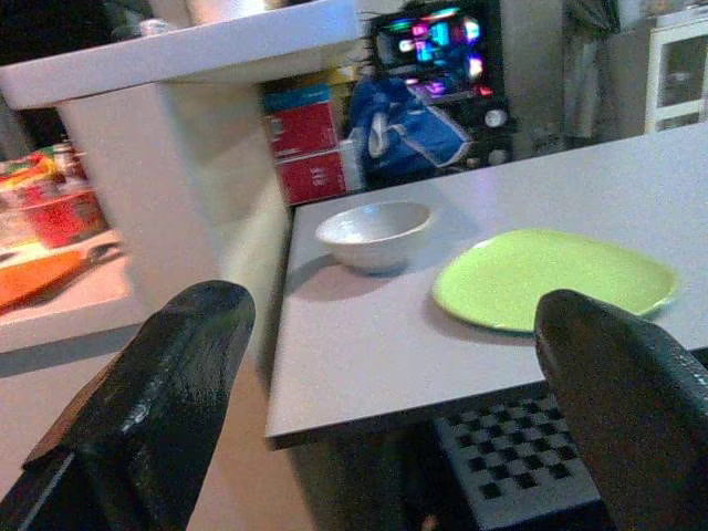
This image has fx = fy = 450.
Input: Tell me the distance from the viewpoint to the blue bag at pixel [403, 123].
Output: 1025 millimeters
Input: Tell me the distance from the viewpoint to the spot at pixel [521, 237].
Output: 560 millimeters
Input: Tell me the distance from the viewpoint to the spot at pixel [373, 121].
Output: 1012 millimeters
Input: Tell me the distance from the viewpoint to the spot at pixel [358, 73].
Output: 1070 millimeters
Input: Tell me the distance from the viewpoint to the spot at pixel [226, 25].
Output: 377 millimeters
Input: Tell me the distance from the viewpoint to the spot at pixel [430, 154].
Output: 1039 millimeters
